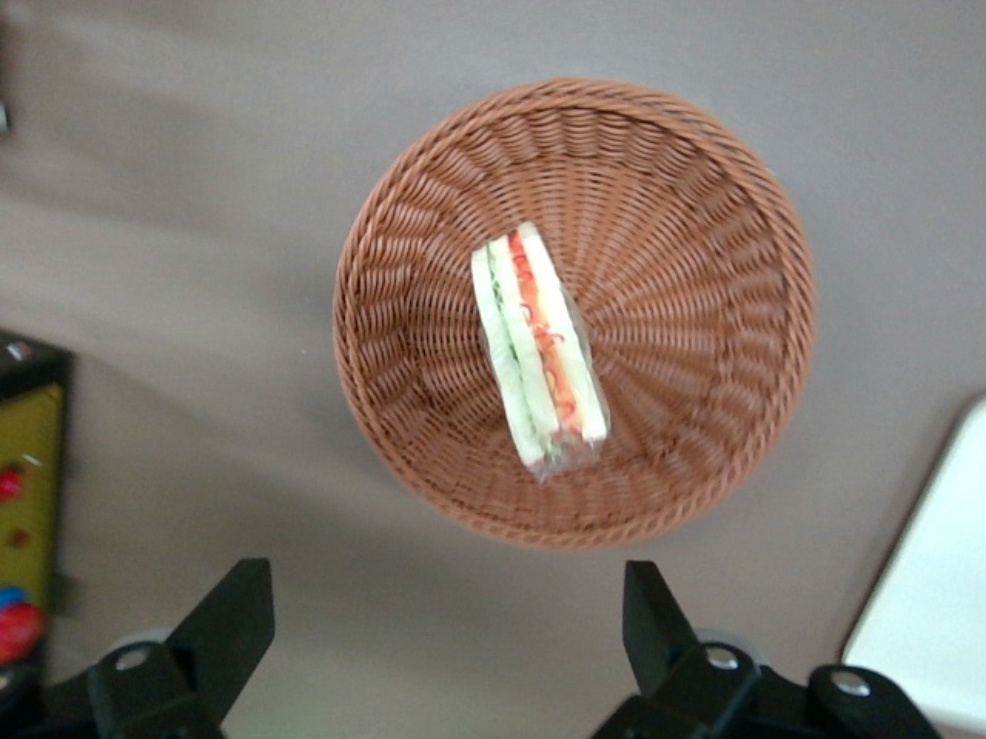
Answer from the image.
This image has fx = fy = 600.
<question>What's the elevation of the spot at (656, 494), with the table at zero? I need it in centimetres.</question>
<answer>~4.0 cm</answer>
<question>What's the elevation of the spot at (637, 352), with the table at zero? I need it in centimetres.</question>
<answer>~1.7 cm</answer>
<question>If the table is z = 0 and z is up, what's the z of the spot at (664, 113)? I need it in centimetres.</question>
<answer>~5.8 cm</answer>
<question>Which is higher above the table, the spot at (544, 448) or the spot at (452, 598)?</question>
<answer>The spot at (544, 448)</answer>
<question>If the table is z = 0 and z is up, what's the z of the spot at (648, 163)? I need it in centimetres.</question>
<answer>~2.3 cm</answer>
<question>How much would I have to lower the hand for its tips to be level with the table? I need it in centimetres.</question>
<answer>~27.3 cm</answer>
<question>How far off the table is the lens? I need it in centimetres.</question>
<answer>~41.5 cm</answer>
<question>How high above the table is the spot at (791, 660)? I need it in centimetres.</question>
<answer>~0.0 cm</answer>
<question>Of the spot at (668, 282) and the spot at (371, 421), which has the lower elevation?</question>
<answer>The spot at (668, 282)</answer>
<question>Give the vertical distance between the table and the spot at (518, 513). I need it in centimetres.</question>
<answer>~4.4 cm</answer>
